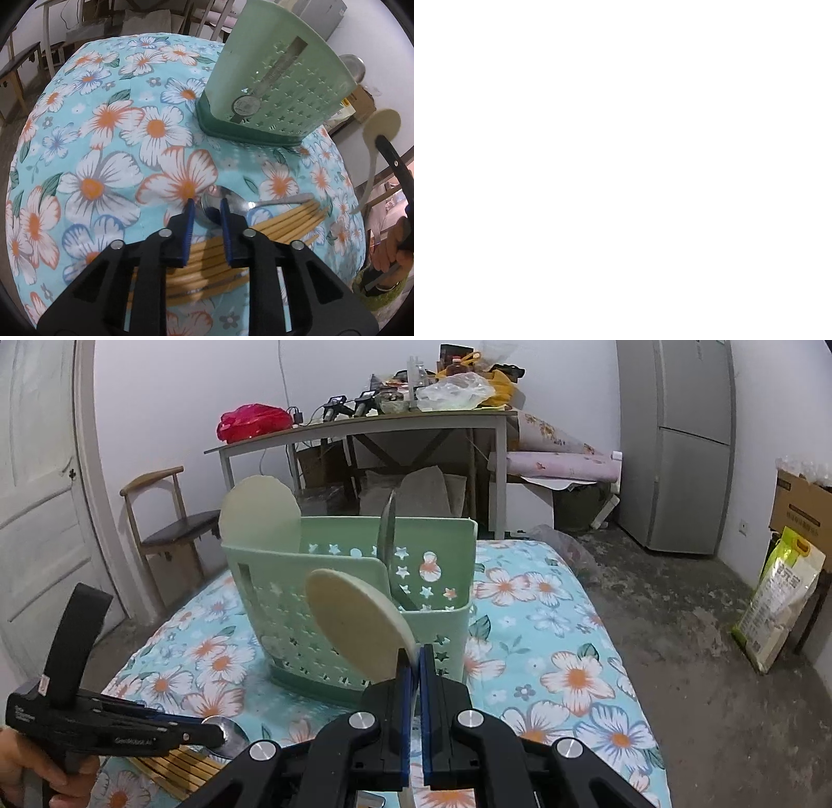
camera-to-caddy at (274, 85) distance (metres): 0.110
farther object (the surface at (340, 169) | the table at (104, 124)): surface at (340, 169)
distant one of the surface at (141, 239), the surface at (82, 111): surface at (82, 111)
greater camera distance (the surface at (196, 36), the surface at (202, 299)): surface at (196, 36)
range the caddy at (274, 85) to the table at (104, 124) (metres): 0.155
distance from camera to the surface at (192, 197) (metres): 0.121
distance from the surface at (192, 197) to the surface at (141, 239) (metres): 0.051
